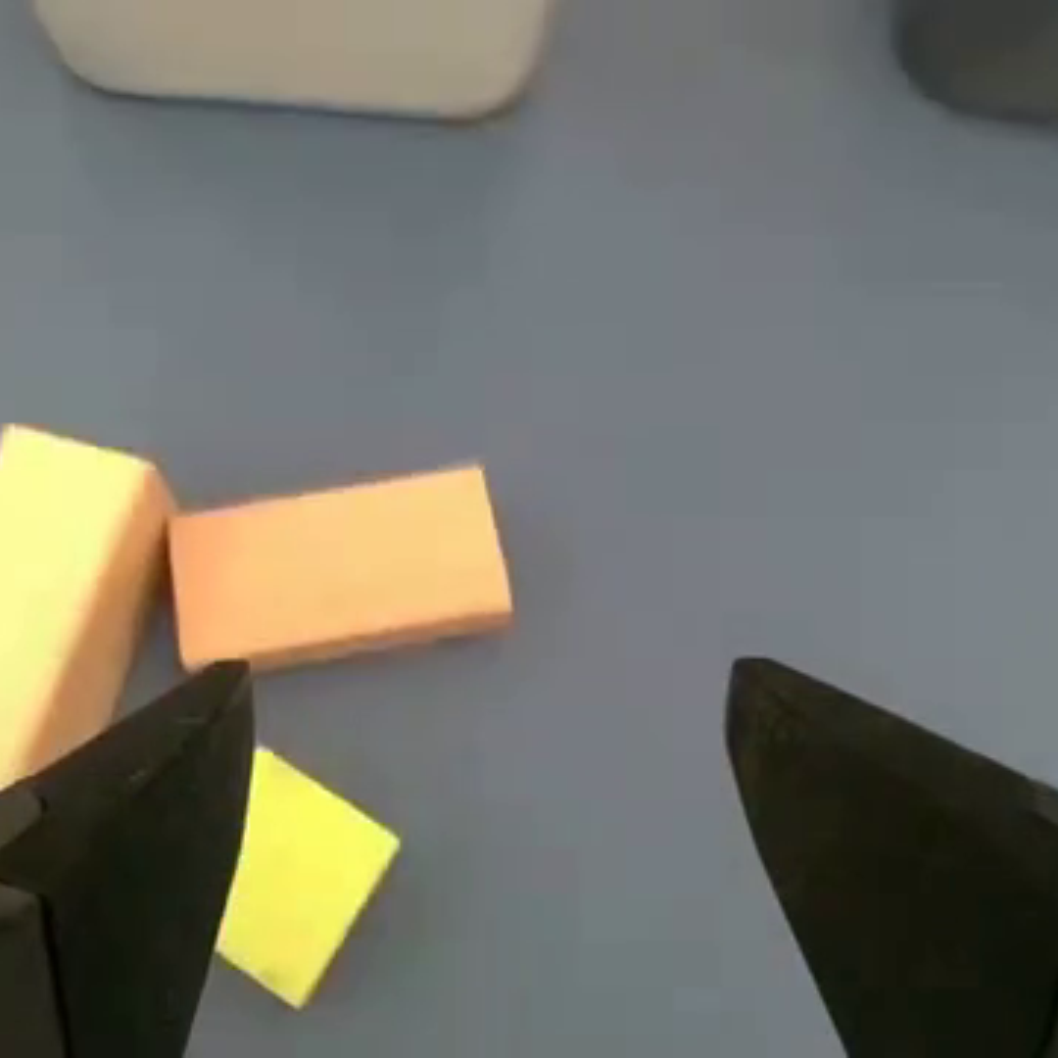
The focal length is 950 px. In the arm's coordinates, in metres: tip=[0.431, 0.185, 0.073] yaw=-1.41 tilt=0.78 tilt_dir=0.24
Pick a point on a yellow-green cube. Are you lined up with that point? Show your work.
Yellow-green cube: at (315, 847)
Spot straight below the gripper: (482, 790)
Offset right in the picture ≈ -0.027 m
Offset up in the picture ≈ -0.011 m
Picture right, in the arm's axes = (cos(yaw), sin(yaw)) = (cos(-1.41), sin(-1.41)) = (0.160, -0.987)
Picture up, in the arm's axes = (-sin(yaw), cos(yaw)) = (0.987, 0.160)
Move = offset right × picture right + offset up × picture up = -0.027 × (0.160, -0.987) + (-0.011) × (0.987, 0.160) = (-0.015, 0.025) m
New position = tip + move = (0.431, 0.185) + (-0.015, 0.025) = (0.416, 0.210) m
Distance to move = √((-0.015)² + 0.025²) = 0.029 m
Lined up (within 0.02 m)? 0.029 ≥ 0.02, so no
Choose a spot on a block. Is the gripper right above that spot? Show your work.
Block: at (10, 662)
Spot straight below the gripper: (482, 790)
Offset right in the picture ≈ -0.075 m
Offset up in the picture ≈ 0.015 m
Picture right, in the arm's axes = (cos(yaw), sin(yaw)) = (cos(-1.41), sin(-1.41)) = (0.160, -0.987)
Picture up, in the arm's axes = (-sin(yaw), cos(yaw)) = (0.987, 0.160)
Move = offset right × picture right + offset up × picture up = -0.075 × (0.160, -0.987) + 0.015 × (0.987, 0.160) = (0.003, 0.076) m
New position = tip + move = (0.431, 0.185) + (0.003, 0.076) = (0.434, 0.261) m
Distance to move = √(0.003² + 0.076²) = 0.076 m
Lined up (within 0.02 m)? 0.076 ≥ 0.02, so no
